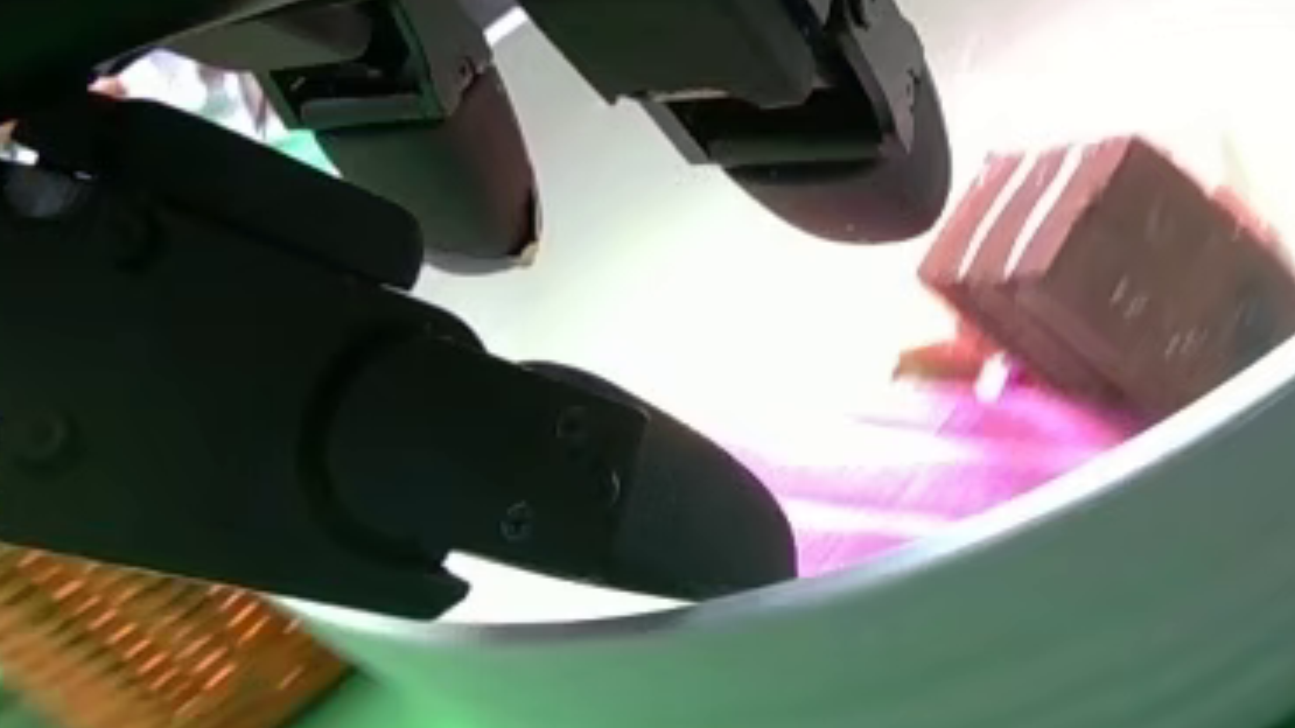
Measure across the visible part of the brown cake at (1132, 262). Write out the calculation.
Physical span ≈ 3.8 cm
Opposite edges: (1042, 381), (1193, 184)
Span in pixels = √((1193 − 1042)² + (381 − 184)²) = 248 px
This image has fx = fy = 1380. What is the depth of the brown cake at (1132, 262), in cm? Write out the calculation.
Depth = focal length × physical span / span in pixels = 1380 × 3.8 / 248 = 21.1 cm
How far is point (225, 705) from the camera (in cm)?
28.2
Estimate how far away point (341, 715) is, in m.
0.287
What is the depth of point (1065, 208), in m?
0.205
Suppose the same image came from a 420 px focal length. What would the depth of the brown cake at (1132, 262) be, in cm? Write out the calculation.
Depth = focal length × physical span / span in pixels = 420 × 3.8 / 248 = 6.4 cm
